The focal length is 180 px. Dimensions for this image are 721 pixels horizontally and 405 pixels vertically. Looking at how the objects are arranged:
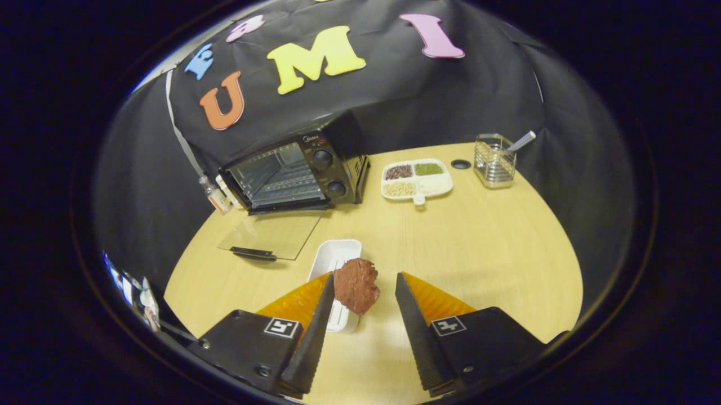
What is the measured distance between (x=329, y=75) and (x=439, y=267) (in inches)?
28.78

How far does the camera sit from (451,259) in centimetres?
24.3

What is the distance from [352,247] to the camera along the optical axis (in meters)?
0.28

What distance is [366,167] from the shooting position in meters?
0.53

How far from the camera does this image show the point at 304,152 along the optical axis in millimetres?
308

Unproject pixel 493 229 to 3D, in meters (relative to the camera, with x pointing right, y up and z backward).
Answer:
(0.224, -0.048, -0.256)

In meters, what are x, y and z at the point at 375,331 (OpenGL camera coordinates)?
(0.014, -0.191, -0.181)

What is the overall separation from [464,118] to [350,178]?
54.8 centimetres

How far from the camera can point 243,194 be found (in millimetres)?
424

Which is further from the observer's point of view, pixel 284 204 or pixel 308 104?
pixel 308 104

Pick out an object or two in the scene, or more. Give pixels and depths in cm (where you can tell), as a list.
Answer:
- white divided dish (418,180): 39.6 cm
- white rectangular tray (336,256): 27.8 cm
- light wooden counter (479,253): 23.4 cm
- black toaster oven (293,171): 54.1 cm
- wire holder (494,160)

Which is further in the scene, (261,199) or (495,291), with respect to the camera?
(261,199)

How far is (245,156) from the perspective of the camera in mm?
340

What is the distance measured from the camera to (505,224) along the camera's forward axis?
25.3 centimetres

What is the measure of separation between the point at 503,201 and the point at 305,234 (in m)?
0.43

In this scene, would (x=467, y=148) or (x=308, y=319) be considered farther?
(x=467, y=148)

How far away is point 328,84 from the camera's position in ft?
1.65

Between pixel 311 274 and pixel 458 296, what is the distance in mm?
206
